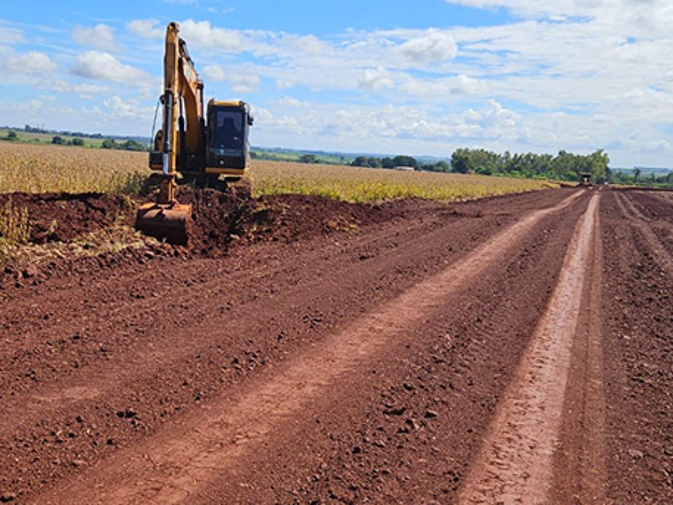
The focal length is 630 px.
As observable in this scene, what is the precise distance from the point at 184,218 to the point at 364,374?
20.8 ft

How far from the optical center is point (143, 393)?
484 cm

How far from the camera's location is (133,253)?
998 cm

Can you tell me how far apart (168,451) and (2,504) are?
3.34 feet

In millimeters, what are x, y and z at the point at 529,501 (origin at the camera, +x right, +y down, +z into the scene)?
(1161, 1501, 3836)

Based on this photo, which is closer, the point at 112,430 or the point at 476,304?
the point at 112,430

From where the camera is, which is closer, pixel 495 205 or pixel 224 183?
pixel 224 183

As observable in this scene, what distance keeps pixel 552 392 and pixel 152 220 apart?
25.0ft

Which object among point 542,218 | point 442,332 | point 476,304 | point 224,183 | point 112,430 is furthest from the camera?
point 542,218

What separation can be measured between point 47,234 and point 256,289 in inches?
160

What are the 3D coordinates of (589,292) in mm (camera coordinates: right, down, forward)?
(4033, 634, 10183)

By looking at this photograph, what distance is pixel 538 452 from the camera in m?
4.48

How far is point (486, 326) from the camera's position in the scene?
7.68 metres

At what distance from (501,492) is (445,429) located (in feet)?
2.82

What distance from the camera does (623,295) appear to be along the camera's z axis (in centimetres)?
1015

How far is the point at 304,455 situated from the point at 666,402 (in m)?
3.45

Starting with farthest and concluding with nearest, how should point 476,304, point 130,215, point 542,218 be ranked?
point 542,218
point 130,215
point 476,304

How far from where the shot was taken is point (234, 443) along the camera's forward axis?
421 centimetres

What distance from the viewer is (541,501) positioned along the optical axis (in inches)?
151

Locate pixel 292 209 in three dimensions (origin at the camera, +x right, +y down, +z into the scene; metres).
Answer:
(-1.12, -1.08, 15.76)

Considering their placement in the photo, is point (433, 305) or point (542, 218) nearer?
point (433, 305)

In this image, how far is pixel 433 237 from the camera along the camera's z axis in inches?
621

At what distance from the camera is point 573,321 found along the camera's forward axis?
324 inches
